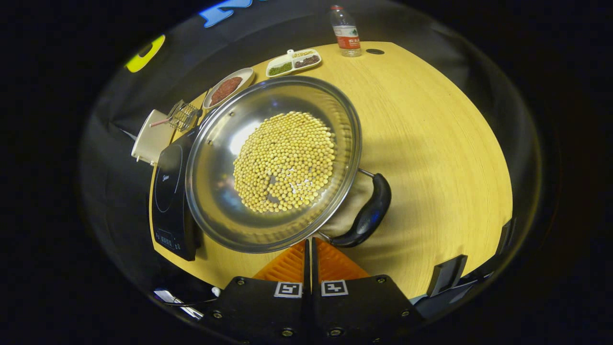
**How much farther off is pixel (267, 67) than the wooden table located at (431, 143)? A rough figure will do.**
167 millimetres

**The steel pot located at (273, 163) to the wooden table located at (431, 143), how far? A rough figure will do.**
258 millimetres

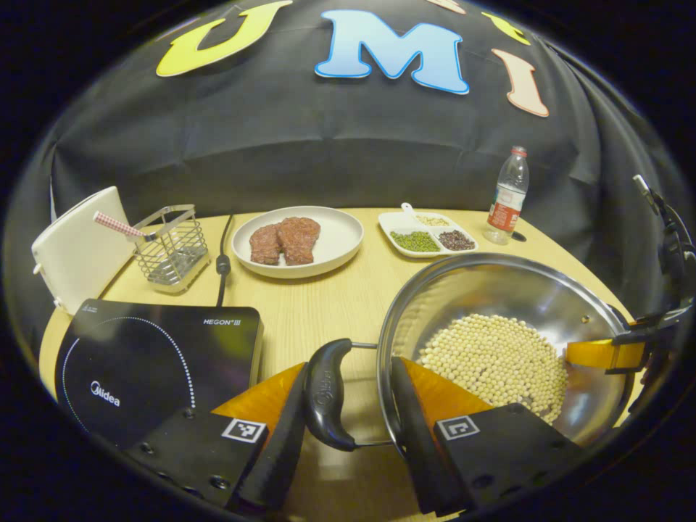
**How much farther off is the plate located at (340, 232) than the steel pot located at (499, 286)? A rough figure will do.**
197 millimetres

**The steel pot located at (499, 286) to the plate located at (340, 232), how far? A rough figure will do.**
285 millimetres

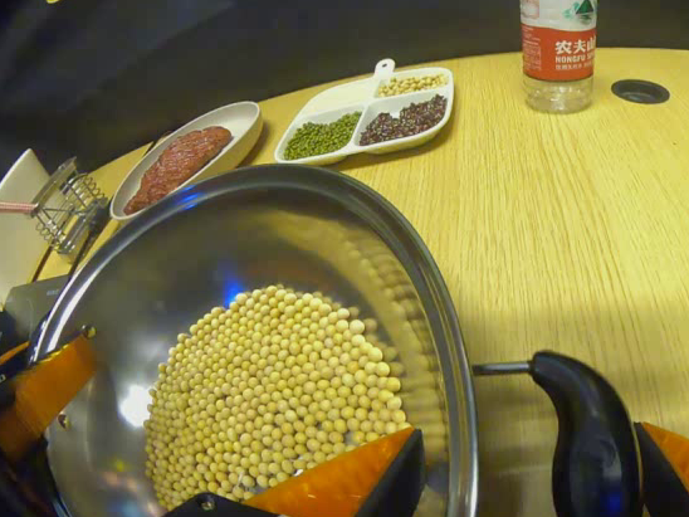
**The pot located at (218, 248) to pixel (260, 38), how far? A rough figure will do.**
380 millimetres

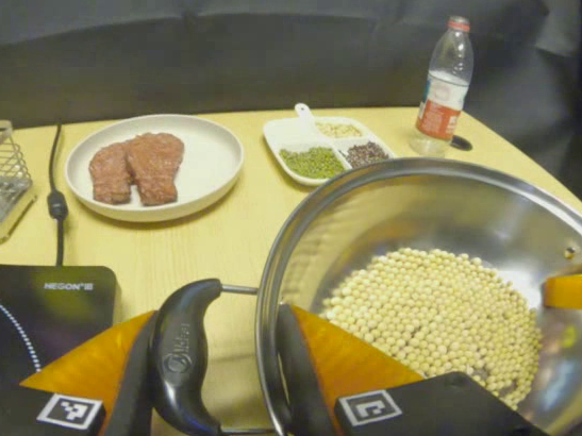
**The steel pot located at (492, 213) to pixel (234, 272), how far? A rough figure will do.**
234 millimetres

